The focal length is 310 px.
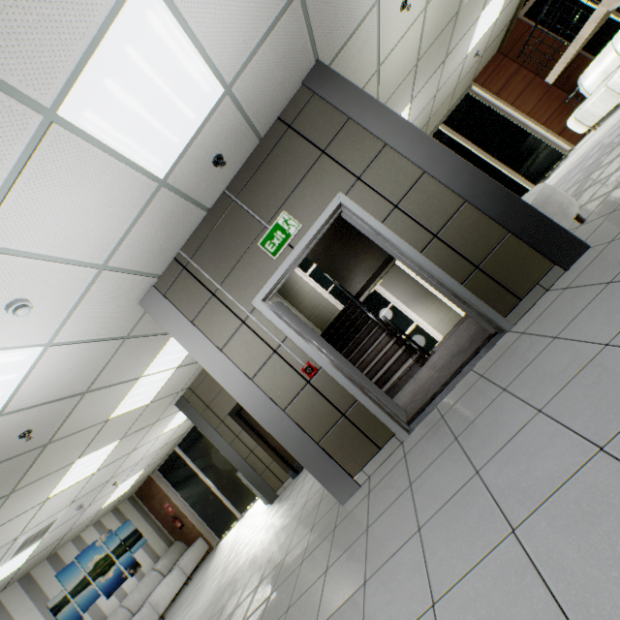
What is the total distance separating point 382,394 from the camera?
367 centimetres

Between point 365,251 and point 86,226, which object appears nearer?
point 86,226

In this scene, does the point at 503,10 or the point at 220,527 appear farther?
the point at 220,527

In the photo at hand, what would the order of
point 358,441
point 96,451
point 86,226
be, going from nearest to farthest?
point 86,226, point 358,441, point 96,451

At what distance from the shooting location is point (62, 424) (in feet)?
14.3

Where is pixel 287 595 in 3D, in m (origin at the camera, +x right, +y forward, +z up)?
(-0.20, 2.78, -2.56)

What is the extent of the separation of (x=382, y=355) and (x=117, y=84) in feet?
15.7

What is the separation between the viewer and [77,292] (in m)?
2.95

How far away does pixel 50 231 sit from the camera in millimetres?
2357

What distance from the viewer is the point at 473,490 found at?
5.68 ft

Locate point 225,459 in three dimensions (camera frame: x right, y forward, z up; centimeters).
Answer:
(-286, 1047, -505)

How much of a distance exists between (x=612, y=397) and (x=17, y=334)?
420 cm

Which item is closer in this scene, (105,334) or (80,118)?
(80,118)

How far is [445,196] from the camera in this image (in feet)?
10.2

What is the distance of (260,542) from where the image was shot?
526 cm

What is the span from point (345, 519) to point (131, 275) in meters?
3.31

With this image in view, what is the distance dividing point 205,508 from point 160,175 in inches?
448

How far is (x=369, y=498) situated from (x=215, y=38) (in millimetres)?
3998

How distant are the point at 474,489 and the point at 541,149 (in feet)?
33.8

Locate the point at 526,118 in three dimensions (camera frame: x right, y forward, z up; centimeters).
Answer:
(591, 846, 522)

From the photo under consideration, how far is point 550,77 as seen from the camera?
822cm

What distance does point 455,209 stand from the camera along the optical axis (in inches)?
121

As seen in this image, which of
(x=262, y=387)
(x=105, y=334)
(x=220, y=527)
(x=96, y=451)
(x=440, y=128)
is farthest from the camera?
(x=220, y=527)
